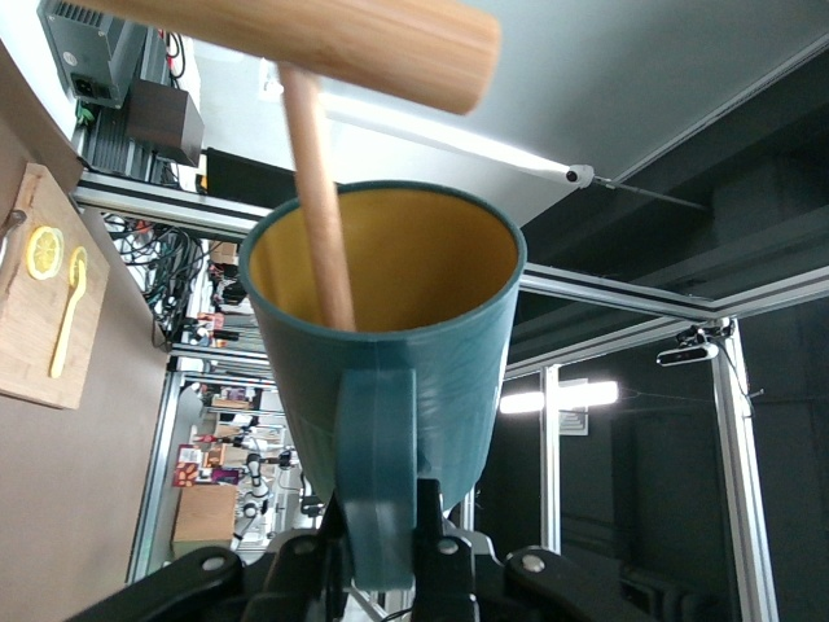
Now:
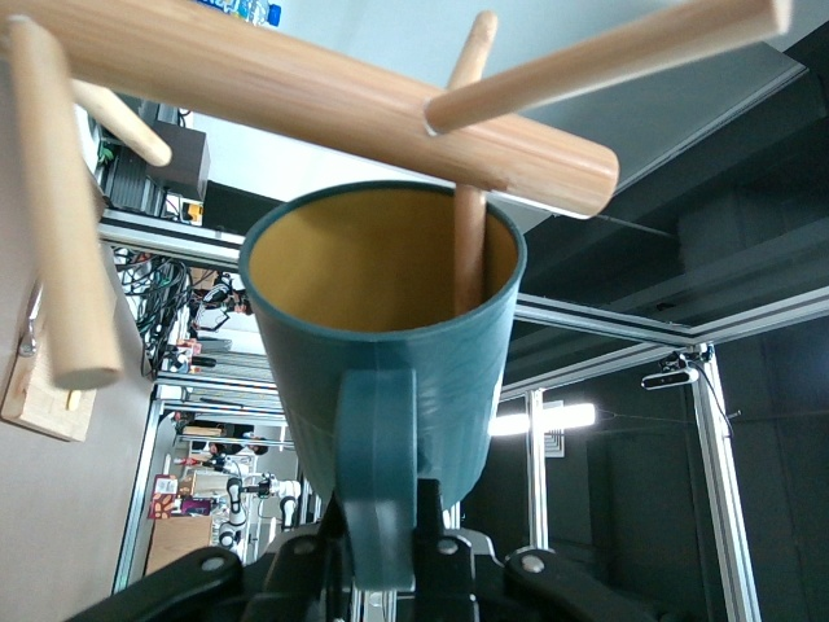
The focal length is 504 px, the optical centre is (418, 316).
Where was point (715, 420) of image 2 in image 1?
[735, 399]
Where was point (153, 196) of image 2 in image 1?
[142, 160]
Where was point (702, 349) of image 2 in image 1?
[724, 323]
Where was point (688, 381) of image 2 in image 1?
[706, 357]
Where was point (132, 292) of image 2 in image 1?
[134, 261]
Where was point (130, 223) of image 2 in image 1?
[112, 187]
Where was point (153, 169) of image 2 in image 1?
[135, 130]
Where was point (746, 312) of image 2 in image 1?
[774, 284]
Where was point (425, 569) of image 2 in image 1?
on the gripper
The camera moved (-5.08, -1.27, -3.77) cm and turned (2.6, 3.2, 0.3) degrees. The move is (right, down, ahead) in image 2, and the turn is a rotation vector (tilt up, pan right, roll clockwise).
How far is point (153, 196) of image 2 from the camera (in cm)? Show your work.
Same point in image 1: (142, 160)
Lens distortion: small
Without the rotation = (142, 160) rotated by (-2.6, -3.2, -0.3) degrees = (107, 182)
Disparity in x = 107 − 153 = -46 px
Pixels from centre = 107 − 418 = -311 px
Depth = (focal length × move right − pixels from centre × move ahead) / disparity = (504 × (-5.08) − (-311) × (-3.77)) / (-46) = (-2560.32 − 1172.47) / (-46) = -3732.79 / (-46) = 81.1 cm
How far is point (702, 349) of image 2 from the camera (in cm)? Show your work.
Same point in image 1: (724, 323)
Lens distortion: small
Without the rotation = (724, 323) rotated by (-2.6, -3.2, -0.3) degrees = (687, 344)
Disparity in x = 687 − 702 = -15 px
Pixels from centre = 687 − 418 = 269 px
Depth = (focal length × move right − pixels from centre × move ahead) / disparity = (504 × (-5.08) − 269 × (-3.77)) / (-15) = (-2560.32 − (-1014.13)) / (-15) = -1546.19 / (-15) = 103.1 cm
